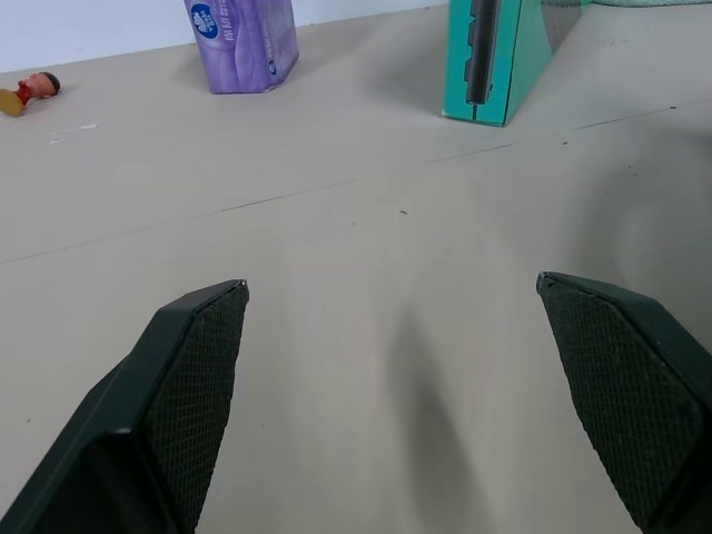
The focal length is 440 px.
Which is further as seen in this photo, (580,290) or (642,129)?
(642,129)

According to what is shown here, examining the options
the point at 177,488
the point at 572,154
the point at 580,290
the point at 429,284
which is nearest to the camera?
the point at 177,488

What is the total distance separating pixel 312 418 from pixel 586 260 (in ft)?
0.448

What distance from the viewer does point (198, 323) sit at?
0.073 meters

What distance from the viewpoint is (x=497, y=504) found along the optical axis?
122 mm

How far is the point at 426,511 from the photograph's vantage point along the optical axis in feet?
0.404

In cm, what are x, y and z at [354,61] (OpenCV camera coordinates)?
(-0.3, -20.5, 43.5)

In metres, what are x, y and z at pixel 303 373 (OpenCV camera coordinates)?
(-0.019, 0.038, 0.158)

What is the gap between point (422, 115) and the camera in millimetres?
326

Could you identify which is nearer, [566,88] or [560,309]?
[560,309]

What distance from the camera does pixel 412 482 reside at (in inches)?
5.09

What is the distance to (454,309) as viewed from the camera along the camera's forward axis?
0.178 metres

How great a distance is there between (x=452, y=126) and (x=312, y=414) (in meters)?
0.234

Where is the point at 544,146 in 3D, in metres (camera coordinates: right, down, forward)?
(0.117, -0.076, 0.273)

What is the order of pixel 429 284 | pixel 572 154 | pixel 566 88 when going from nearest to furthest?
pixel 429 284 → pixel 572 154 → pixel 566 88

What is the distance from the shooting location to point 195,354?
7.0cm

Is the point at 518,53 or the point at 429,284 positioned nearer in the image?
the point at 429,284

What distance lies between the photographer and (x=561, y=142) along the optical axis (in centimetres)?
27.4

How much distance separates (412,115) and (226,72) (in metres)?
0.168

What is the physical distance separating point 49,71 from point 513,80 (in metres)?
0.508

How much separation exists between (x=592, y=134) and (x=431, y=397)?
22.1 cm

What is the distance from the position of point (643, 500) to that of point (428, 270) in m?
0.135

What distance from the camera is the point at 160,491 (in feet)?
0.199
